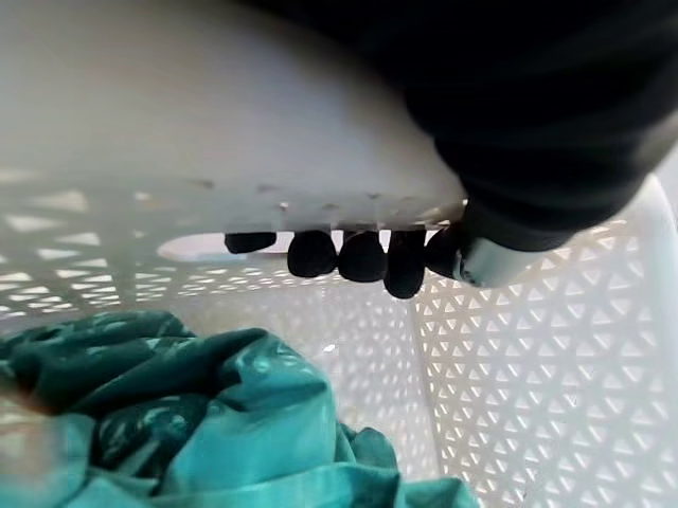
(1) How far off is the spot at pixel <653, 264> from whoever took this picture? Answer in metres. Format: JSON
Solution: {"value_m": 0.170}
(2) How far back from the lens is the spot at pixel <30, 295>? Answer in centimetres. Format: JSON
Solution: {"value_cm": 14.5}
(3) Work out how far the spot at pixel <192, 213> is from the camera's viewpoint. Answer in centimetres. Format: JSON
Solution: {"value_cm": 8.7}
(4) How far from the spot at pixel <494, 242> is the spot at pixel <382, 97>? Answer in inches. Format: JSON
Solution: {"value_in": 2.1}
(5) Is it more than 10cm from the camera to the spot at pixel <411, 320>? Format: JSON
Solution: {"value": true}
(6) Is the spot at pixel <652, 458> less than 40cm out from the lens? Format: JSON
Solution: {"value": true}
